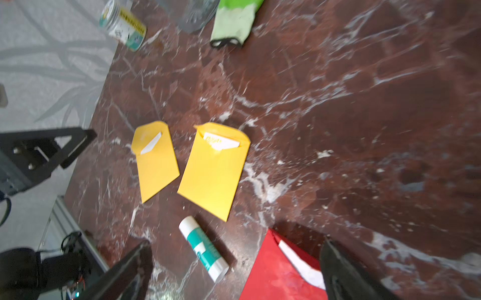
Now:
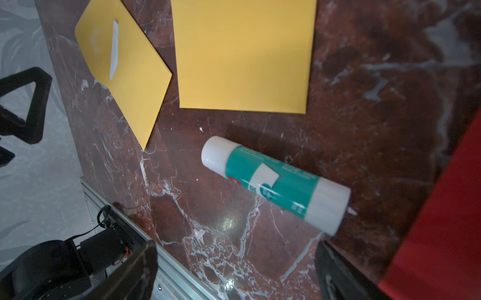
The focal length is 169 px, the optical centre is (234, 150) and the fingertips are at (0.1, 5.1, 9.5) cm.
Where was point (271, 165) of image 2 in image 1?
[205, 244]
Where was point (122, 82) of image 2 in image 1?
[148, 159]
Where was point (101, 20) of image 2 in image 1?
[153, 129]
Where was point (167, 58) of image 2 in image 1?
[181, 166]
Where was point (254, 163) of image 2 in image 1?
[199, 240]
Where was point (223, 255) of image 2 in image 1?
[167, 290]
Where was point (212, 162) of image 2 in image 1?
[183, 229]
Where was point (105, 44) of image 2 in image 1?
[148, 139]
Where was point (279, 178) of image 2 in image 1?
[205, 251]
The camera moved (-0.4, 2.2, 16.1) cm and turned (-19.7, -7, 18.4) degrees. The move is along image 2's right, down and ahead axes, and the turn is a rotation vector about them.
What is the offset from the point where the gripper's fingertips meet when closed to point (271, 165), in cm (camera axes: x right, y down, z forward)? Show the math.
Same point in image 1: (205, 244)
Lens distortion: small, but non-square pixels can throw off triangulation
Depth by eye ≈ 9.4 cm
Right of the camera = (x − centre x) × depth / focal length = (271 − 234) × 9.4 / 169 = 2.1 cm
Down from the camera = (y − centre y) × depth / focal length = (165 − 150) × 9.4 / 169 = 0.8 cm
Offset = (right, down, depth) − fingertips = (2.1, 0.8, 9.4) − (0.1, 5.1, 9.5) = (2.0, -4.3, -0.1) cm
Between the fingers? no
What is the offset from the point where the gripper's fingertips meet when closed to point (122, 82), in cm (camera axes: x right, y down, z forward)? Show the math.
Same point in image 1: (148, 159)
Lens distortion: small
With the camera's turn undone = (148, 159) rotated by (19.7, 7, -18.4) degrees = (169, 125)
Parallax in x = 169 − 122 = 47 px
Pixels from centre = 169 − 234 = -65 px
Depth = (focal length × move right − pixels from centre × move ahead) / parallax = (169 × (-0.4) − (-65) × 16.1) / 47 = (-67.6 − (-1046.5)) / 47 = 978.9 / 47 = 20.8 cm
Right of the camera ≈ -13.7 cm
Down from the camera ≈ -7.9 cm
Offset = (right, down, depth) − fingertips = (-13.7, -7.9, 20.8) − (0.1, 5.1, 9.5) = (-13.8, -13.0, 11.3) cm
Between the fingers? no
